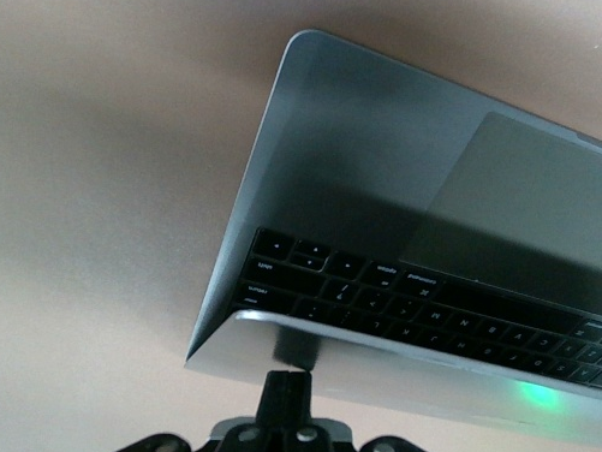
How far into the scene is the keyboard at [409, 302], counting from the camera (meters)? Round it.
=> around 0.25 meters
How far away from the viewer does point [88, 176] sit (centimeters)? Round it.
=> around 21 centimeters
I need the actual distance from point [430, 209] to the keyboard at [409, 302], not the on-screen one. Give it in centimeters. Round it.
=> around 6 centimeters
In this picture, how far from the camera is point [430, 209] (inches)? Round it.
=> around 8 inches
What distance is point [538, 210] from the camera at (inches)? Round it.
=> around 8 inches
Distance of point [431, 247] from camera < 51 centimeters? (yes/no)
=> yes
